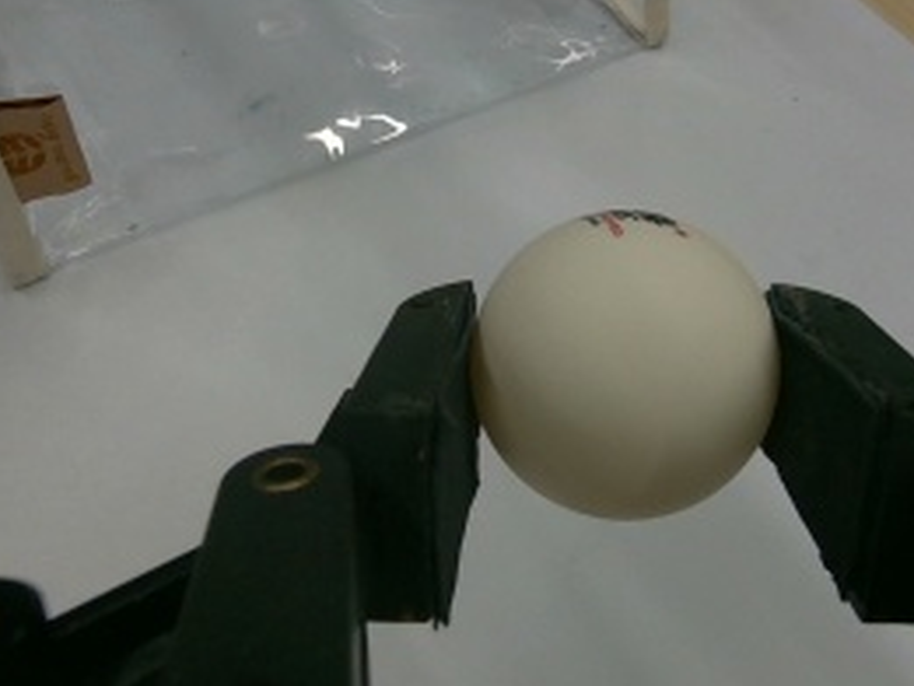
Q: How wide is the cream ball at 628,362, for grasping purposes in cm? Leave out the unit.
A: 3.3
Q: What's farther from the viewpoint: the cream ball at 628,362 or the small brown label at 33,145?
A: small brown label
